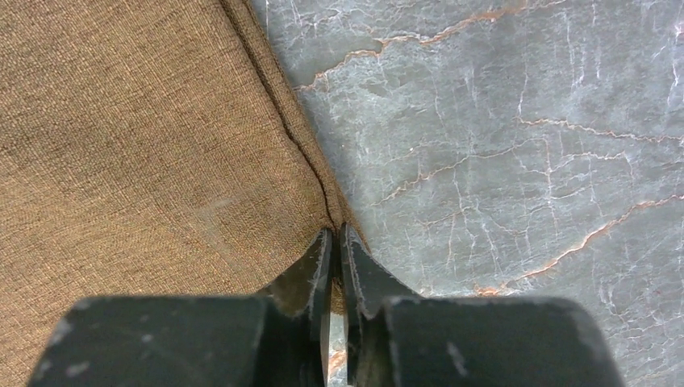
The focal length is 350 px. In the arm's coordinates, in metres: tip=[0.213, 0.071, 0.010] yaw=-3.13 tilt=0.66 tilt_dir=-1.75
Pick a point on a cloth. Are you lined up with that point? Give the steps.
Cloth: pixel (172, 197)
Going straight down, the gripper lands at: (335, 230)
Error right in the image ≈ -0.066 m
Error up in the image ≈ 0.019 m
Image right, in the arm's axes = (cos(yaw), sin(yaw)) = (cos(-3.13), sin(-3.13)) = (-1.000, -0.012)
Image up, in the arm's axes = (-sin(yaw), cos(yaw)) = (0.012, -1.000)
Move = error right × image right + error up × image up = -0.066 × (-1.000, -0.012) + 0.019 × (0.012, -1.000) = (0.066, -0.018) m
Target = tip + move = (0.213, 0.071) + (0.066, -0.018) = (0.279, 0.053) m
Distance to move = √(0.066² + (-0.018)²) = 0.068 m
Lined up (within 0.02 m)? 0.068 ≥ 0.02, so no
